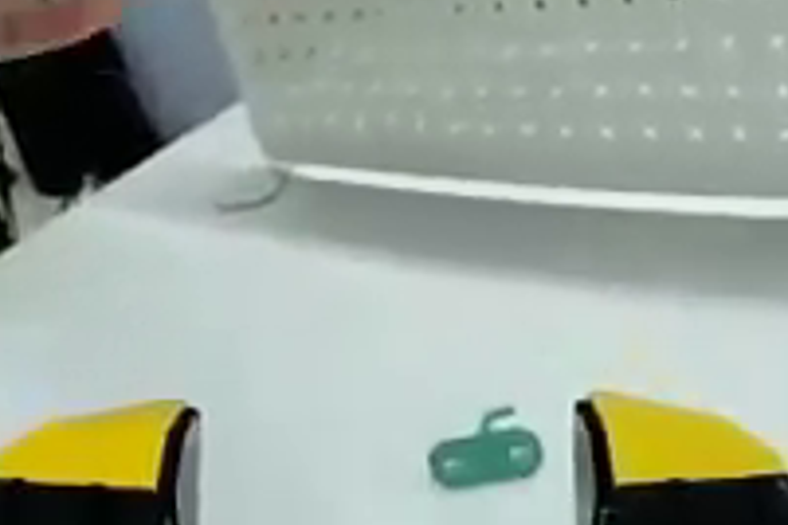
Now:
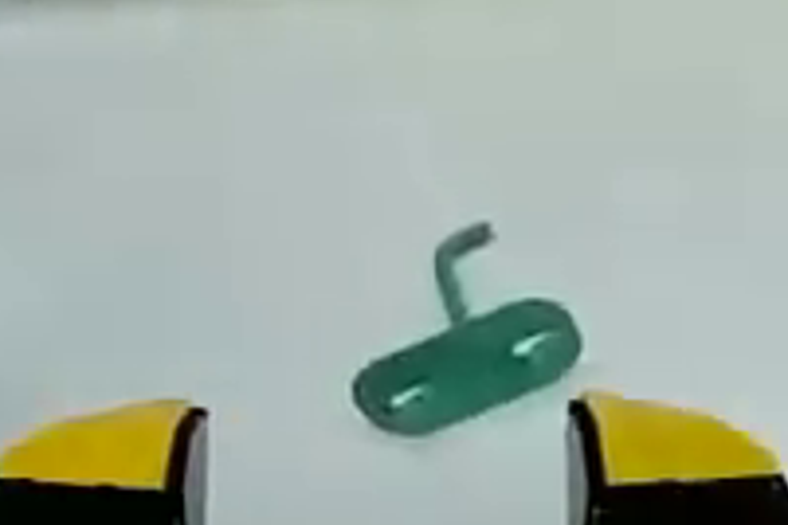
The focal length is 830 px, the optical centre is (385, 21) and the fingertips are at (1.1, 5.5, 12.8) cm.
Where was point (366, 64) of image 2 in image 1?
[469, 323]
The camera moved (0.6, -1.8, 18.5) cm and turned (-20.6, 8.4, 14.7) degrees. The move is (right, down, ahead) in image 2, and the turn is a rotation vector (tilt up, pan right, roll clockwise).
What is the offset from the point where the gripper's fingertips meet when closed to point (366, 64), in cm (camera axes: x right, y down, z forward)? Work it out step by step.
Match in image 1: (469, 323)
Lens distortion: too large to triangulate
Estimated depth ≈ 24.3 cm
Right of the camera = (x - centre x) * depth / focal length = (366 - 385) * 24.3 / 830 = -0.6 cm
Down from the camera = (y - centre y) * depth / focal length = (64 - 21) * 24.3 / 830 = 1.3 cm
Offset = (right, down, depth) - fingertips = (-0.6, 1.3, 24.3) - (1.1, 5.5, 12.8) = (-1.7, -4.2, 11.5) cm
Is that point where the fingertips would close? no
